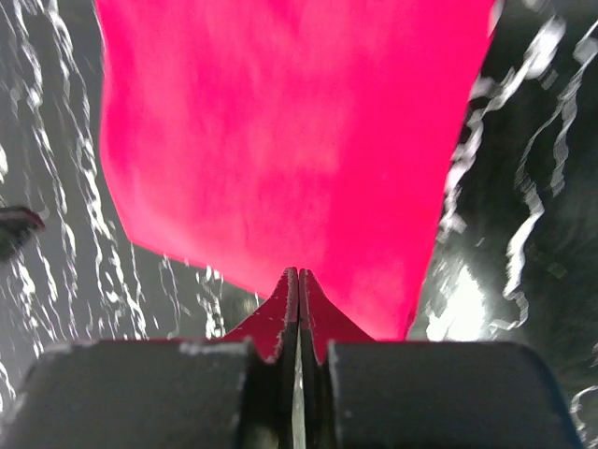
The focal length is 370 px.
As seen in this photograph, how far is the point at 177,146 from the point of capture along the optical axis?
24.0 centimetres

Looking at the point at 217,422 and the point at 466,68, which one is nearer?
the point at 217,422

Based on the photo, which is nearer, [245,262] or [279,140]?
[279,140]

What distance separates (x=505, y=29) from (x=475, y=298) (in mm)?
145

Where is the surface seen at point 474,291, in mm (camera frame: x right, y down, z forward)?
(102, 37, 217)

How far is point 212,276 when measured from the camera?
307 mm

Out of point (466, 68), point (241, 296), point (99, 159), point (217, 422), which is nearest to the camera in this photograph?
point (217, 422)

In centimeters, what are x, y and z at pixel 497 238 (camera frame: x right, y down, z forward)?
(10.9, 0.5, 20.3)

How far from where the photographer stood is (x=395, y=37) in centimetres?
17.4

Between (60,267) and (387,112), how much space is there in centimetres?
40.2

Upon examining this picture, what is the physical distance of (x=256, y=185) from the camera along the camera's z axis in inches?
8.49

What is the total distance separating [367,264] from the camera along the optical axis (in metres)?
0.194

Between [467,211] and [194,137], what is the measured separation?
0.172m

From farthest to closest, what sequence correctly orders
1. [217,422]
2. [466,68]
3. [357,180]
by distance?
[357,180] → [466,68] → [217,422]

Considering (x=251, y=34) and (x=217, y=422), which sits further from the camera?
(x=251, y=34)

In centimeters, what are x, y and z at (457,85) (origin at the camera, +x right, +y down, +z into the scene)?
(7.0, -6.5, 16.5)

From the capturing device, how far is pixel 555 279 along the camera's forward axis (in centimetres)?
19.6

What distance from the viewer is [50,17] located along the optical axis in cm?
30.9

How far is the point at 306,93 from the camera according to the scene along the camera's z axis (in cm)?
19.7

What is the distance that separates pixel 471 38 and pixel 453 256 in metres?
0.116

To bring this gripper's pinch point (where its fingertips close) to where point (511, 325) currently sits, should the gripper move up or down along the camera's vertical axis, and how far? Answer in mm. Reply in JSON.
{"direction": "down", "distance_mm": 37}

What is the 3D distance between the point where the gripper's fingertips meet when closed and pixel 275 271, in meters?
0.072

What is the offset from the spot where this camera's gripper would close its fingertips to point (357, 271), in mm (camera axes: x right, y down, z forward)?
(31, 4, 47)

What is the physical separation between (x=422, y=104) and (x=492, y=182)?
62 mm

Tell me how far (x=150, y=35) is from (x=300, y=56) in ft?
0.351

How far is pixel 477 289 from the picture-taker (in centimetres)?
21.6

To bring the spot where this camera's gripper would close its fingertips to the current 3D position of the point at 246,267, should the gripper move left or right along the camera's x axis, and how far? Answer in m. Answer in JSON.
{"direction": "left", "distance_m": 0.034}
